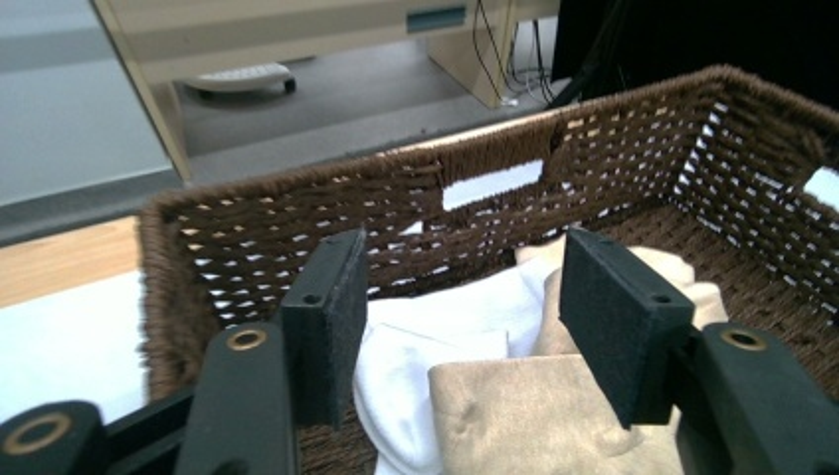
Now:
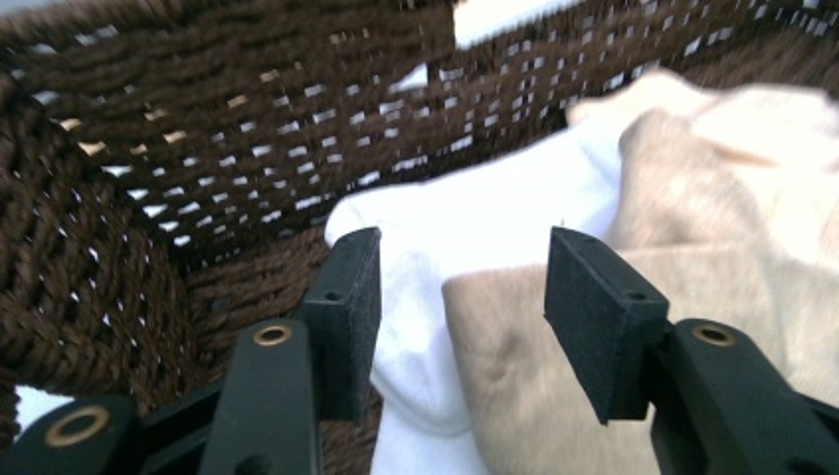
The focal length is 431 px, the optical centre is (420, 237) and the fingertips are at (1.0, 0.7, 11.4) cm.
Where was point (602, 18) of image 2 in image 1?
[538, 198]
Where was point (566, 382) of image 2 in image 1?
[505, 438]
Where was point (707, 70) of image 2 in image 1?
[612, 231]
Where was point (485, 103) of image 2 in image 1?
[459, 246]
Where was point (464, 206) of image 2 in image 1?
[440, 316]
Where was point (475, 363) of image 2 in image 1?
[447, 420]
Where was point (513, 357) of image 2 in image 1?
[471, 419]
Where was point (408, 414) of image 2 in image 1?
[396, 464]
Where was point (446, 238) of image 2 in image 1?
[429, 339]
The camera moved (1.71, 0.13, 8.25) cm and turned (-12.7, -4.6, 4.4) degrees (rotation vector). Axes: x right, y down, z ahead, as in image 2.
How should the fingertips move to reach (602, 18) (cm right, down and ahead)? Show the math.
In image 1: (538, 198)
Lens distortion: small
Without the rotation = (538, 198) rotated by (12.7, 4.6, -4.4) degrees = (576, 84)
Shift in y = 84 - 18 = 66 px
Pixels from centre = 84 - 237 = -153 px
Depth = (focal length * move down - pixels from centre * move ahead) / shift = (431 * 0.13 - (-153) * 8.25) / 66 = (56.03 - (-1262.25)) / 66 = 1318.28 / 66 = 20.0 cm
Right of the camera = (x - centre x) * depth / focal length = (602 - 420) * 20.0 / 431 = 8.4 cm
Down from the camera = (y - centre y) * depth / focal length = (18 - 237) * 20.0 / 431 = -10.2 cm
From the fingertips = (right, down, depth) - fingertips = (8.4, -10.2, 20.0) - (1.0, 0.7, 11.4) = (7.4, -10.9, 8.6) cm
Between the fingers? no
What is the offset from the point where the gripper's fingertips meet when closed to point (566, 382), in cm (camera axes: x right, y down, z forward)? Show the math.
In image 1: (505, 438)
Lens distortion: small
Without the rotation = (505, 438) rotated by (12.7, 4.6, -4.4) degrees = (545, 326)
Shift in y = 326 - 382 = -56 px
Pixels from centre = 326 - 237 = 89 px
Depth = (focal length * move down - pixels from centre * move ahead) / shift = (431 * 0.13 - 89 * 8.25) / (-56) = (56.03 - 734.25) / (-56) = -678.22 / (-56) = 12.1 cm
Right of the camera = (x - centre x) * depth / focal length = (566 - 420) * 12.1 / 431 = 4.1 cm
Down from the camera = (y - centre y) * depth / focal length = (382 - 237) * 12.1 / 431 = 4.1 cm
From the fingertips = (right, down, depth) - fingertips = (4.1, 4.1, 12.1) - (1.0, 0.7, 11.4) = (3.1, 3.4, 0.7) cm
Between the fingers? no
